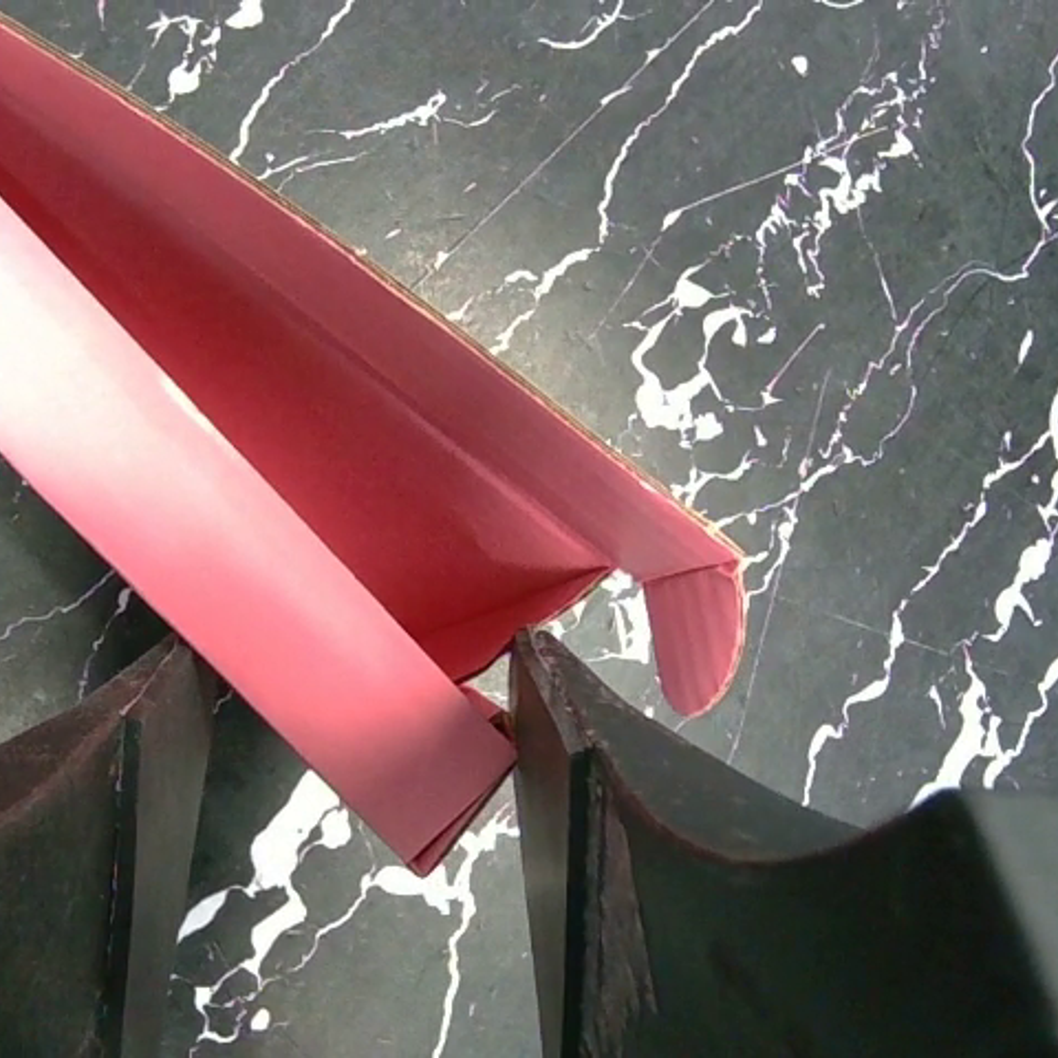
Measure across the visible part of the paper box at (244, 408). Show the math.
Physical size ≈ 5.1 cm
Endpoints: (118, 569), (361, 261)
Apparent size = √((361 − 118)² + (569 − 261)²) = 392 px
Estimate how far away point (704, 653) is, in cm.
13.2
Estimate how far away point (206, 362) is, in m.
0.144
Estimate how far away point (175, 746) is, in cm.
11.5
